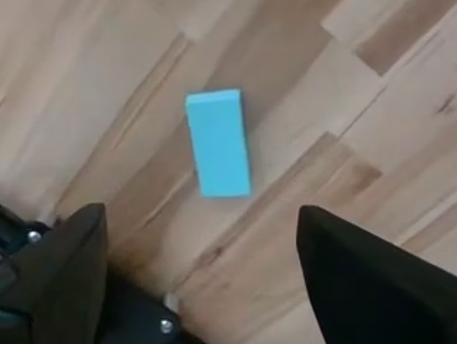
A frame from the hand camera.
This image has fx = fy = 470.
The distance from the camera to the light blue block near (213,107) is 0.256 metres.
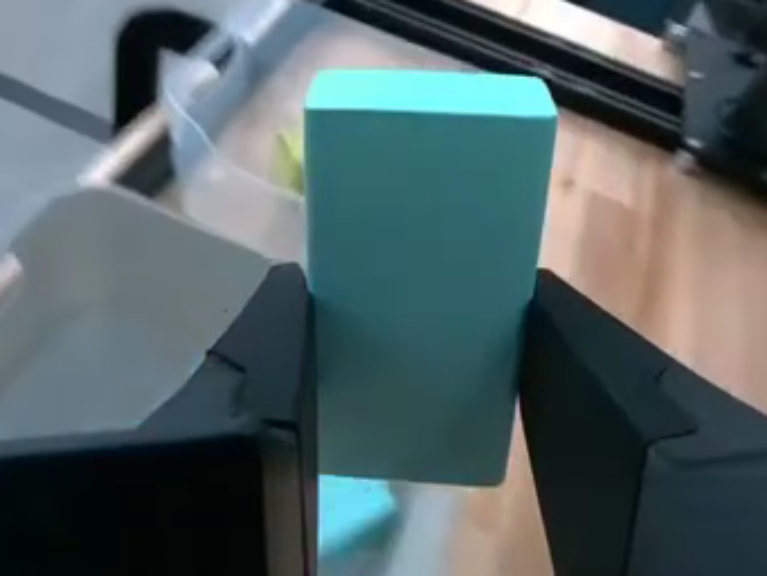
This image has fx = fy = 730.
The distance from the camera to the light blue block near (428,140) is 0.087 metres.
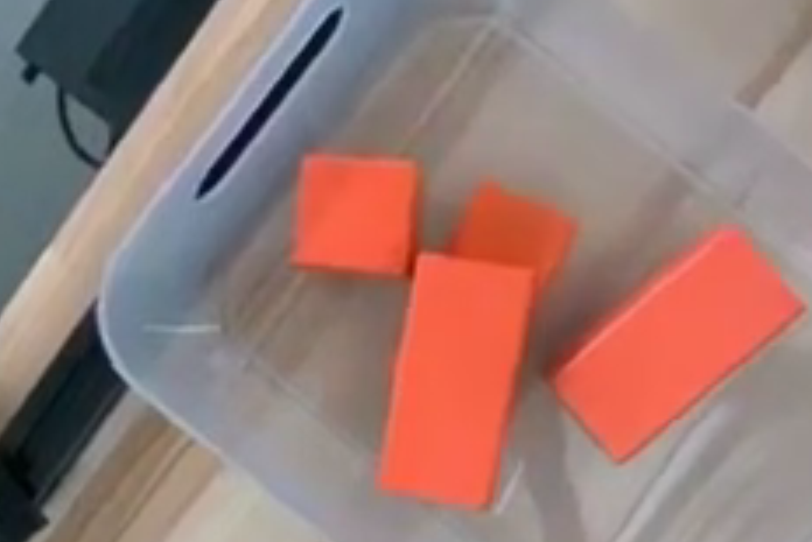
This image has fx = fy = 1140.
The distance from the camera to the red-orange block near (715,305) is 0.284 metres.
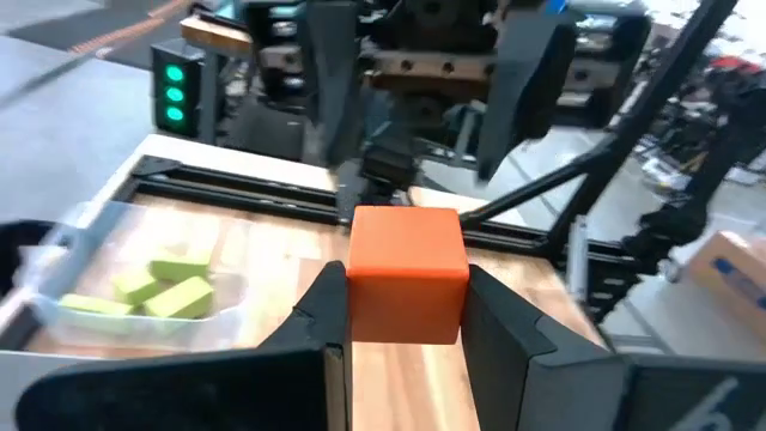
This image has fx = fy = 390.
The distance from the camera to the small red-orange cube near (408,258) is 0.100 metres.
